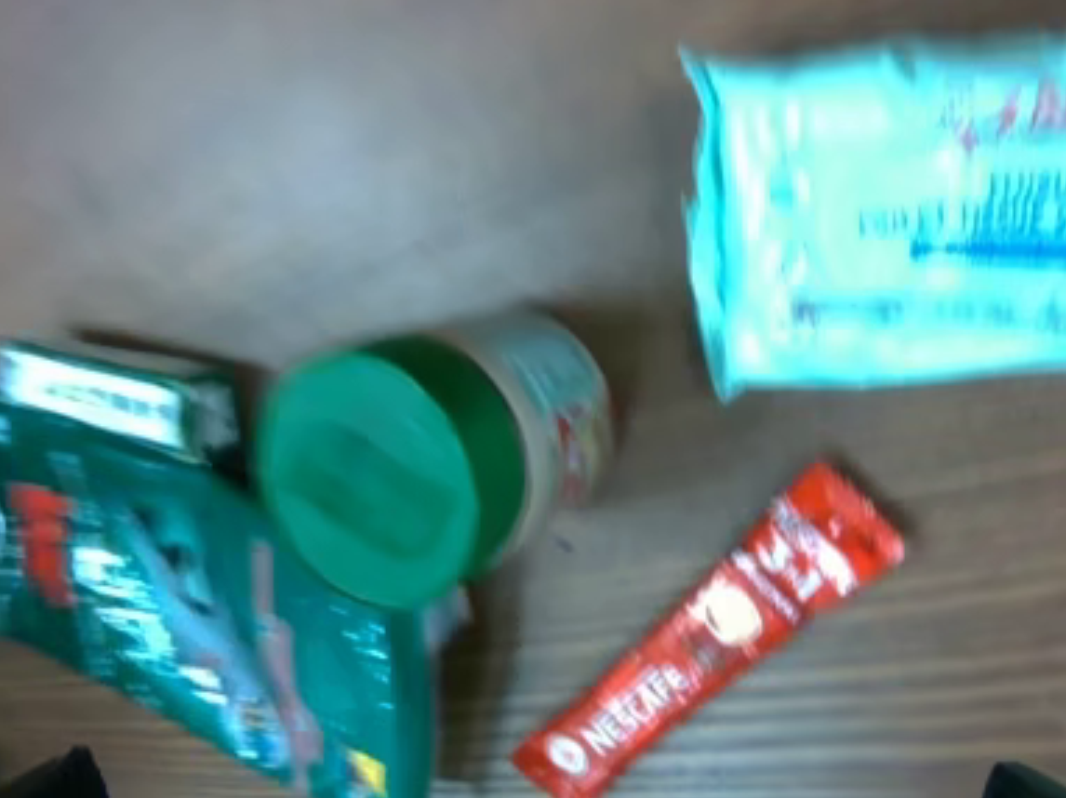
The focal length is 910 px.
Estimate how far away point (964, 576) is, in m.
0.239
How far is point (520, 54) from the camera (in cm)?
25.9
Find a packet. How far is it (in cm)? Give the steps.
Position in the image: (947, 179)
Edges: (988, 41), (1012, 372)
Apparent size = √((1012 - 988)² + (372 - 41)²) = 332 px
Physical size ≈ 7.0 cm
Distance = focal length · physical size / apparent size = 910 · 7.0 / 332 = 19.2 cm
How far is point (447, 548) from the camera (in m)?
0.212
